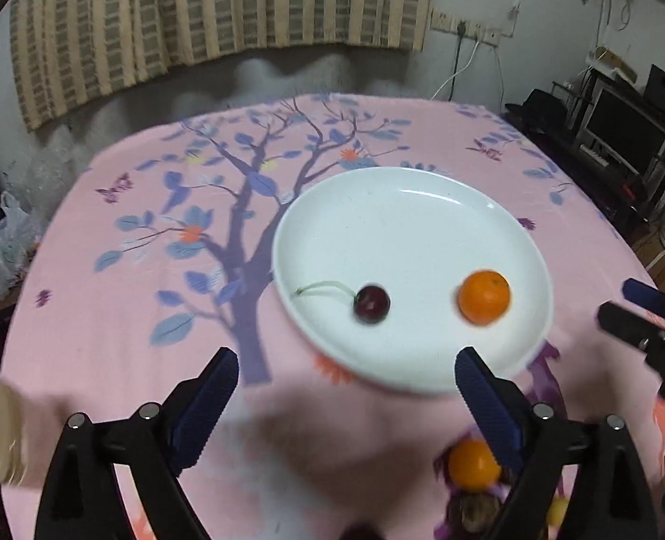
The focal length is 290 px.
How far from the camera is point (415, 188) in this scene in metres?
0.32

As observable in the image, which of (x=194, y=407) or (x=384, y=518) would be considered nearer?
(x=194, y=407)

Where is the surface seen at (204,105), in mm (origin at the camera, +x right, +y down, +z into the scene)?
(-442, -557, 807)

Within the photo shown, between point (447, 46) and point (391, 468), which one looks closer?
point (391, 468)

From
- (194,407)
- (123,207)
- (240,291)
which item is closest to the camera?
(194,407)

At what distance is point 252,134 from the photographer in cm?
41.5

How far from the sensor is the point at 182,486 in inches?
5.43

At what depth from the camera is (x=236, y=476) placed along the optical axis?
14.9cm

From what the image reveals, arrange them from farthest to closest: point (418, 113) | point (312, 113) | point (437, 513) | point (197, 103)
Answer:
1. point (197, 103)
2. point (418, 113)
3. point (312, 113)
4. point (437, 513)

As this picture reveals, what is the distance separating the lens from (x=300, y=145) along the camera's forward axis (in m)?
0.39

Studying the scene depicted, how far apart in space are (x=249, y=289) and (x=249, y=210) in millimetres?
105

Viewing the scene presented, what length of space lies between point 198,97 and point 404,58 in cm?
73.4

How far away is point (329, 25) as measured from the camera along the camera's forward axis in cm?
67.3

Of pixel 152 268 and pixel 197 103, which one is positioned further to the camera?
pixel 197 103

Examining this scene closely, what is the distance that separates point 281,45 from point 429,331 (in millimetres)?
864

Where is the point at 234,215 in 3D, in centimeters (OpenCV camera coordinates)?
(-10.6, -5.9, 30.0)

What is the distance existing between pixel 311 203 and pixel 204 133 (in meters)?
0.30

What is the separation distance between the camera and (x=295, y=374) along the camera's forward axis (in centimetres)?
19.7

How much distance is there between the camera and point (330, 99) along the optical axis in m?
0.49

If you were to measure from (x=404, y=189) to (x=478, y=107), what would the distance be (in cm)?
46.9

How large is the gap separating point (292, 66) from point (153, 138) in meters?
0.59

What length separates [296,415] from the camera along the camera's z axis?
179 mm

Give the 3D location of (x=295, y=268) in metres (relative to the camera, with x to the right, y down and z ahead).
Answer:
(-0.030, -0.001, 0.238)
